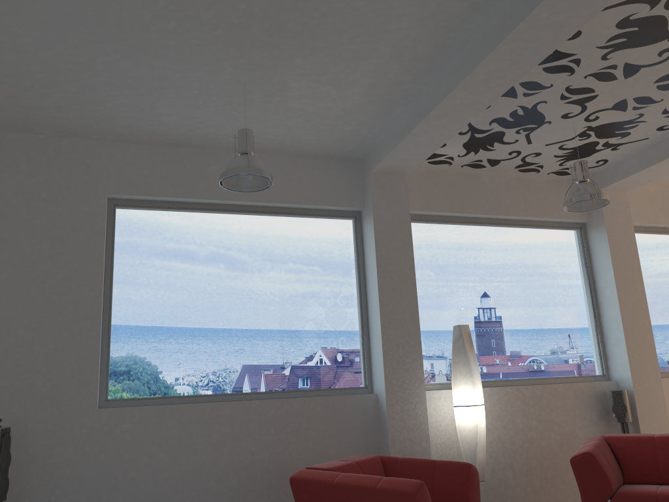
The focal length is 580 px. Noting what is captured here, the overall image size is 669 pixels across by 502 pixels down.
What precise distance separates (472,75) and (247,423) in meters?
3.31

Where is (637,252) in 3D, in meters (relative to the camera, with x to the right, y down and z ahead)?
(3.41, 0.02, 6.52)

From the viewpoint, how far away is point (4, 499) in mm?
3959

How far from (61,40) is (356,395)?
3.66m

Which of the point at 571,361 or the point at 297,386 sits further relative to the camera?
the point at 571,361

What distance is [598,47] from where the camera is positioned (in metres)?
4.10

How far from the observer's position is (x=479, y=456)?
507 centimetres

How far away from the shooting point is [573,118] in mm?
5196

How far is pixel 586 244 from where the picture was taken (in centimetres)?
670

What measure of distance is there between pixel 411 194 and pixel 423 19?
2492mm

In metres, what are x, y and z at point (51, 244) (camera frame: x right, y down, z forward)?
(-2.34, -0.06, 4.79)

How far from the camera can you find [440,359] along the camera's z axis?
579 centimetres

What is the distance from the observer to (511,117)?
5.11 meters

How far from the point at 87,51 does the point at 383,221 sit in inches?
116

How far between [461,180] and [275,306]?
2.46m

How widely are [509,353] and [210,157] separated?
3632 mm

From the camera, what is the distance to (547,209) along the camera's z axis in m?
6.52

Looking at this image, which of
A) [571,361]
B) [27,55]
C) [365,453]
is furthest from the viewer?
[571,361]

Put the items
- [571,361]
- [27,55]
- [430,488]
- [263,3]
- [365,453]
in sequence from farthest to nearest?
[571,361]
[365,453]
[430,488]
[27,55]
[263,3]

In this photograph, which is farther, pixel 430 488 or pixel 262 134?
pixel 262 134

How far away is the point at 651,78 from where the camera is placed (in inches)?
180

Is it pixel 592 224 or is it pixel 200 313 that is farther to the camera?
pixel 592 224

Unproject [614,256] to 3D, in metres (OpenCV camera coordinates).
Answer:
(3.09, 0.06, 6.40)
